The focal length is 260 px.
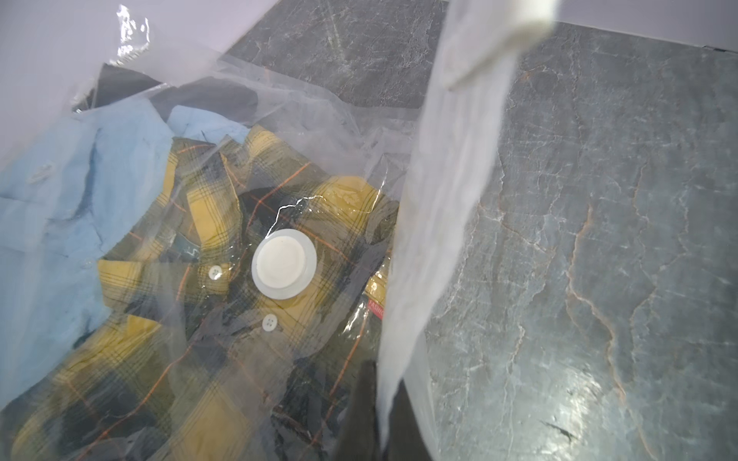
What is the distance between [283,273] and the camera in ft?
0.696

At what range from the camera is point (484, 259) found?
22.8 centimetres

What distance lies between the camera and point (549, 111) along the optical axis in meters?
0.276

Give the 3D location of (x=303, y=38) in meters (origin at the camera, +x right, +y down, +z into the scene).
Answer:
(-0.108, -0.285, 0.417)

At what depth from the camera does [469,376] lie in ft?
0.642

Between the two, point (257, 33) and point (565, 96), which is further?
point (257, 33)

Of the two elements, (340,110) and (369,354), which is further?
(340,110)

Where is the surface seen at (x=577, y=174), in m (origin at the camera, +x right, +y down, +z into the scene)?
(0.193, -0.046, 0.242)

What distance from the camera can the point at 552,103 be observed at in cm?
27.9

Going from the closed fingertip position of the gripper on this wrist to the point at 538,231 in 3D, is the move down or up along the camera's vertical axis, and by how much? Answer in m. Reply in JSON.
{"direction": "up", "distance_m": 0.046}

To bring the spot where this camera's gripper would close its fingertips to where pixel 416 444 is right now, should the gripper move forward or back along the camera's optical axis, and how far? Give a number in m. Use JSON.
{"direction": "back", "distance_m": 0.036}

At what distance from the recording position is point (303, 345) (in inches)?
7.98

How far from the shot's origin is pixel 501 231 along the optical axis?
0.235m

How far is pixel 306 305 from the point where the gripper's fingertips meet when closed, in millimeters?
125

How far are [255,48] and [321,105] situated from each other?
0.647 ft

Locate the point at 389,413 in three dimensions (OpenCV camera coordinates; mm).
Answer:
(5, 46, 68)

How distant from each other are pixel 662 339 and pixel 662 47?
296 millimetres

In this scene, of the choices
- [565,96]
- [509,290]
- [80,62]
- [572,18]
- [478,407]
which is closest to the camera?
[478,407]

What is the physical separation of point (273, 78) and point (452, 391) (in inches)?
16.97

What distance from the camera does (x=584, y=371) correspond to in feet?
0.604

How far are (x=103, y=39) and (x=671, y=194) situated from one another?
2.302 feet

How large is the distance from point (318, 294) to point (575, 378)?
0.197 m

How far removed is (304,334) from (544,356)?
182 millimetres

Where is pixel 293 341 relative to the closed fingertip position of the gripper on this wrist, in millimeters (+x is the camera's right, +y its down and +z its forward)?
(-61, 34, 109)

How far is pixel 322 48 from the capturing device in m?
0.395

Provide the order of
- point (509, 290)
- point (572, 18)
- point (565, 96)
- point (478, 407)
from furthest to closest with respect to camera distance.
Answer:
1. point (572, 18)
2. point (565, 96)
3. point (509, 290)
4. point (478, 407)

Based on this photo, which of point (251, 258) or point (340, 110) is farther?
point (340, 110)
